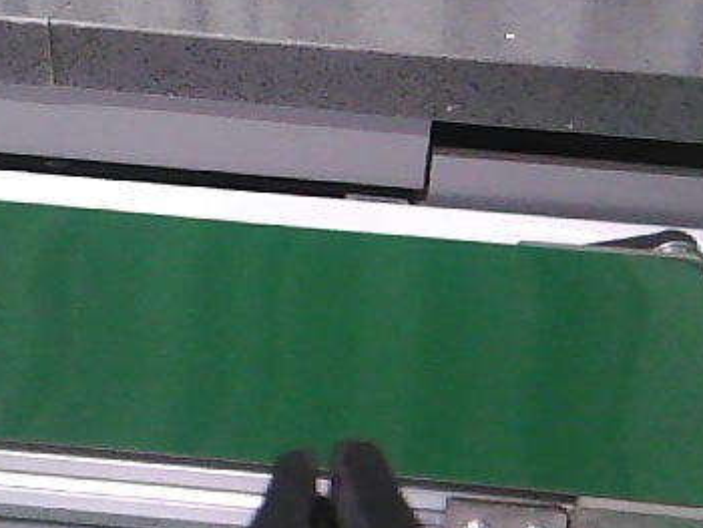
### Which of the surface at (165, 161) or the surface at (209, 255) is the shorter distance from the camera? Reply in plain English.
Pretty sure it's the surface at (209, 255).

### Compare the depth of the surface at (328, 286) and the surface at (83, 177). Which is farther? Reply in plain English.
That's the surface at (83, 177).

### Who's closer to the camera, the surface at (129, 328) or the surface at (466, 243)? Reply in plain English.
The surface at (129, 328) is closer.

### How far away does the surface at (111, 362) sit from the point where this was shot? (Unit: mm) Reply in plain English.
I'd say 312 mm.

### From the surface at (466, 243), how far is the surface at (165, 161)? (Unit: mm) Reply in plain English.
254 mm

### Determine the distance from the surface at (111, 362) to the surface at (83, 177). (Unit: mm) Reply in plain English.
I get 310 mm.

